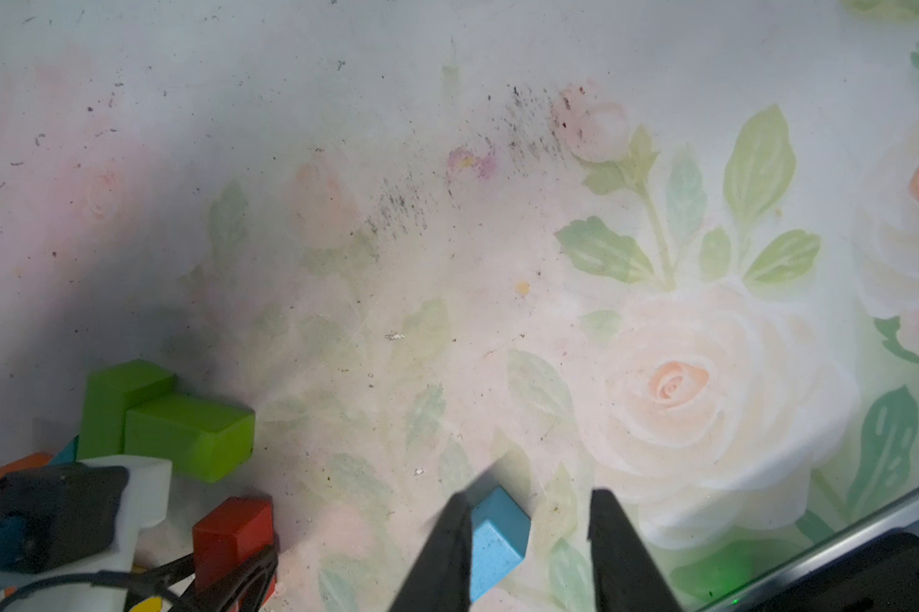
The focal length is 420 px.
Query: The light-blue brick is the target. How far do I shift sideways and vertically to align in metres?
Result: left by 0.011, down by 0.126
Query: Distance the end effector must still advance to draw even with the light-blue brick in metres?
Result: 0.073
